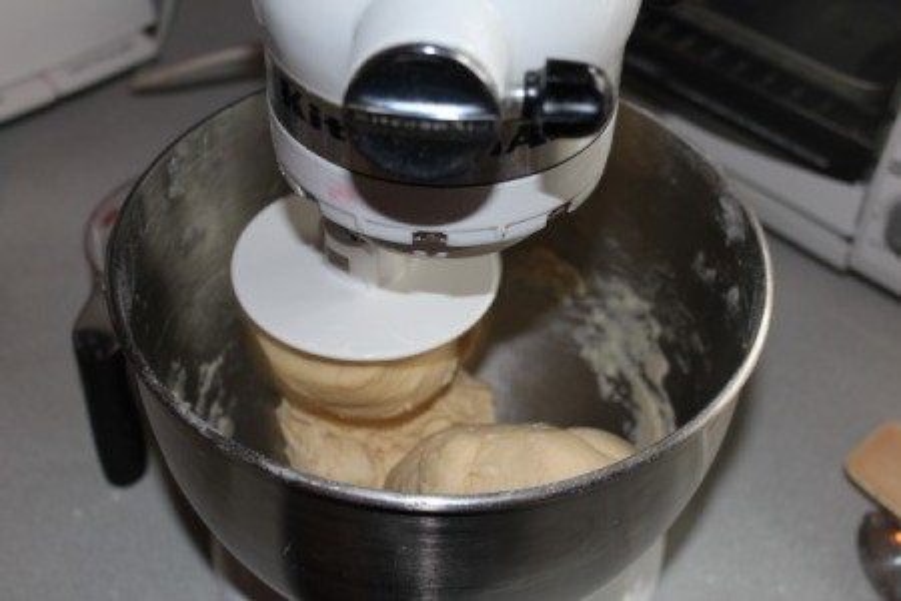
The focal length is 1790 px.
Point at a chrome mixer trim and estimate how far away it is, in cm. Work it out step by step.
Pixel: (335, 137)
Edge pixels: (271, 109), (583, 149)
Span in pixels = √((583 - 271)² + (149 - 109)²) = 315 px
True span ≈ 9.6 cm
Distance from the camera = focal length · true span / span in pixels = 1790 · 9.6 / 315 = 54.6 cm
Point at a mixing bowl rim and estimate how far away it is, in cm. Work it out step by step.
Pixel: (437, 501)
Edge pixels: (143, 381), (743, 381)
Span in pixels = 743 - 143 = 600 px
True span ≈ 19.0 cm
Distance from the camera = focal length · true span / span in pixels = 1790 · 19.0 / 600 = 56.7 cm
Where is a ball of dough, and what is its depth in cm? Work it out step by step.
Pixel: (503, 459)
Edge pixels: (389, 473), (629, 445)
Span in pixels = √((629 - 389)² + (473 - 445)²) = 242 px
True span ≈ 9.2 cm
Distance from the camera = focal length · true span / span in pixels = 1790 · 9.2 / 242 = 68.0 cm
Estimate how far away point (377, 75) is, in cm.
49.8
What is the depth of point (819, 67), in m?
0.796
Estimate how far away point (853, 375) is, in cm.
82.5
